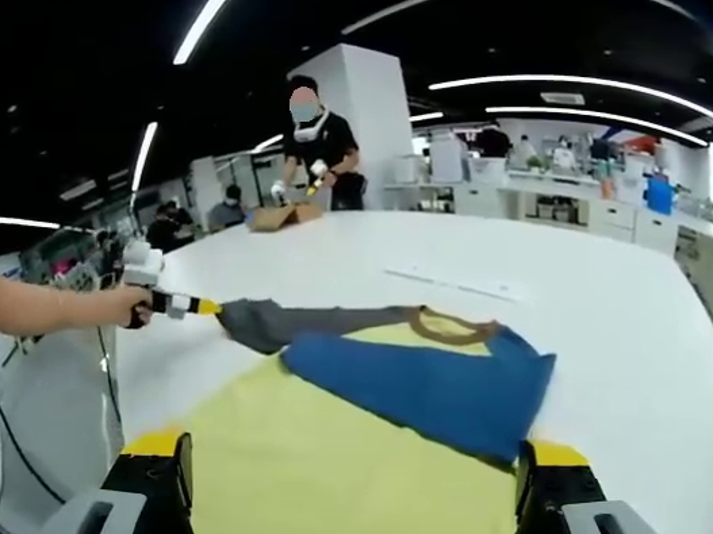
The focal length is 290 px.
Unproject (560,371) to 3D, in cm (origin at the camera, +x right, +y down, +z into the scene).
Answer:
(24.1, 11.2, 25.7)

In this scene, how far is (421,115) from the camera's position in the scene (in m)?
5.371

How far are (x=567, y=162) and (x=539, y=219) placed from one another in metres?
1.823

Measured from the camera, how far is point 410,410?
9.86 inches

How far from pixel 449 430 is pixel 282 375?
0.216 m

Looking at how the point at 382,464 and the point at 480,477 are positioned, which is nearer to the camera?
the point at 480,477

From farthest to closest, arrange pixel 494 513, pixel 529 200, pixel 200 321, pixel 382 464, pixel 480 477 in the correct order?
pixel 529 200
pixel 200 321
pixel 382 464
pixel 480 477
pixel 494 513

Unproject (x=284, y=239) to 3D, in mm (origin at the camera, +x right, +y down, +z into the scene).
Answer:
(-280, -110, 1105)

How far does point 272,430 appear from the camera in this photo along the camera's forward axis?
24.9 centimetres

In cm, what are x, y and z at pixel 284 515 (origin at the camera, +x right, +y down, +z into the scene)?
(-5.7, 19.4, 15.7)

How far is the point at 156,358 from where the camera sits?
406mm

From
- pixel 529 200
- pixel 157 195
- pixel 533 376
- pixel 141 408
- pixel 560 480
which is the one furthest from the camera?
pixel 157 195

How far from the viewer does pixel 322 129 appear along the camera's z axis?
1.477 m

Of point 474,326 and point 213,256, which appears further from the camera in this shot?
point 213,256

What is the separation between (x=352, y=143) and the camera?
5.089 ft

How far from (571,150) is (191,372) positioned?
6.474m

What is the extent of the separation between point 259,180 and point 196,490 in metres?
5.711

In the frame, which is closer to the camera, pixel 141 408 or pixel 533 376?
pixel 533 376

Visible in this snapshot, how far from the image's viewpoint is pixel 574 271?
0.492 metres

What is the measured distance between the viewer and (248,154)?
533.1 centimetres

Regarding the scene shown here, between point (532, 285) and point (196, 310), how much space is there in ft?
1.908

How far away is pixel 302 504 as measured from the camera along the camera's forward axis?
0.549ft
